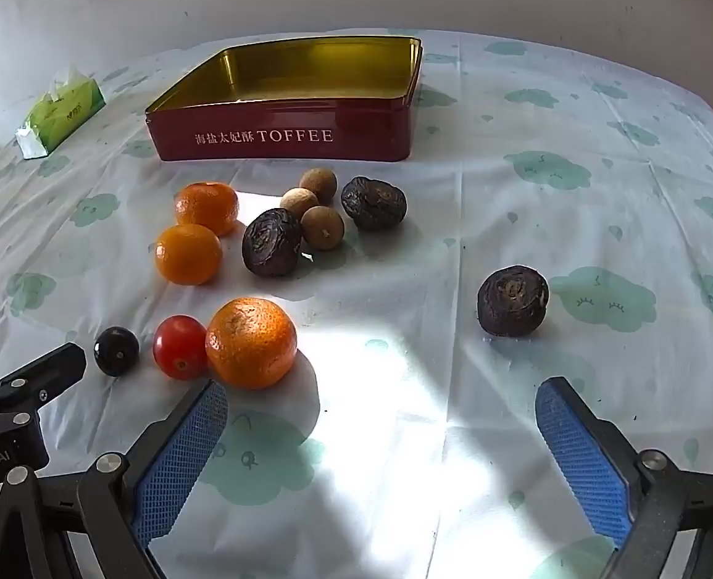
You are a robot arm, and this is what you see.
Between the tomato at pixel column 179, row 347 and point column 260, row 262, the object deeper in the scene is point column 260, row 262.
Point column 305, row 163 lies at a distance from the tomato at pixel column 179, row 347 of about 6.9 inches.
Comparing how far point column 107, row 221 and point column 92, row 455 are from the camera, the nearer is point column 92, row 455.
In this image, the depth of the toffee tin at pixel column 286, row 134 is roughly 10.6 inches.
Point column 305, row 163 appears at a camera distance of 10.9 inches.
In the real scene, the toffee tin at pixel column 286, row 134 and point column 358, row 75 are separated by 6.5 inches, point to point.
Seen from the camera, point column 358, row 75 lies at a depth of 14.6 inches.
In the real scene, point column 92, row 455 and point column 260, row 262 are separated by 5.6 inches, point to point.
